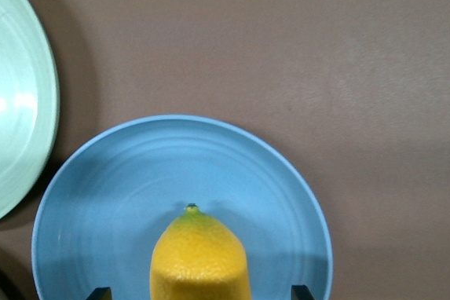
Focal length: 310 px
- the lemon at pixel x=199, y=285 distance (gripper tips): 0.8 centimetres.
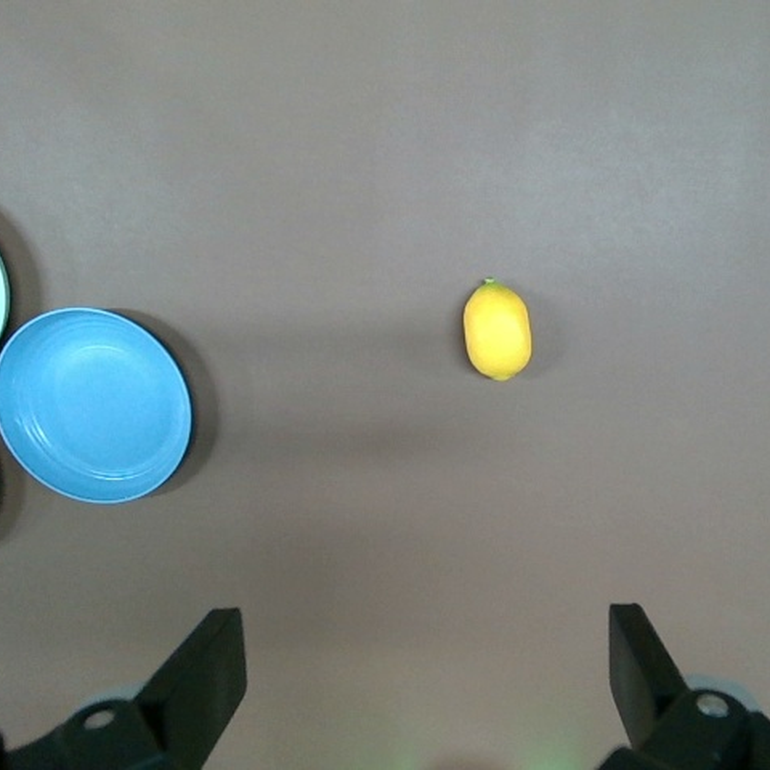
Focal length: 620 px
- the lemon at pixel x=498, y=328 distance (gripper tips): 39.1 centimetres.
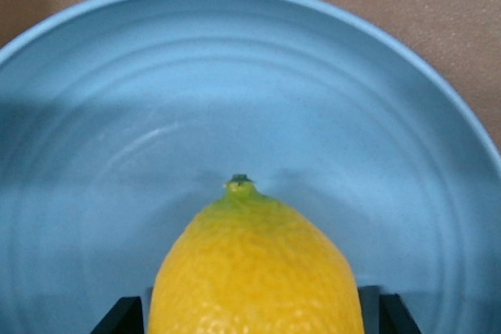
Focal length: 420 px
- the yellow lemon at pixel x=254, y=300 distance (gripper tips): 7.1 centimetres.
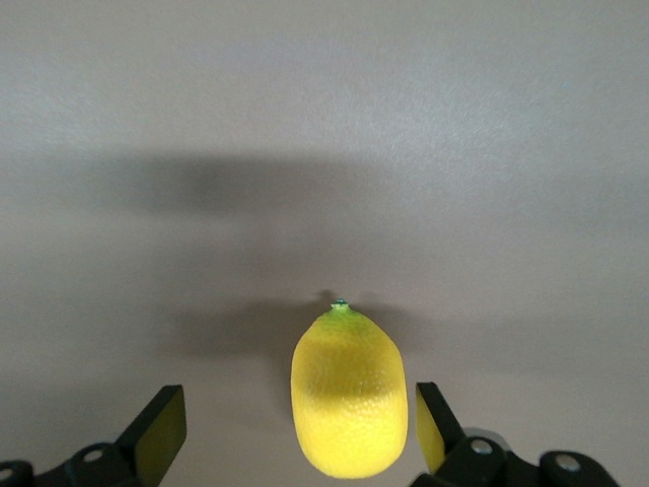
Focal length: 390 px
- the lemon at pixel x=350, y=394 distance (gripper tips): 2.5 centimetres.
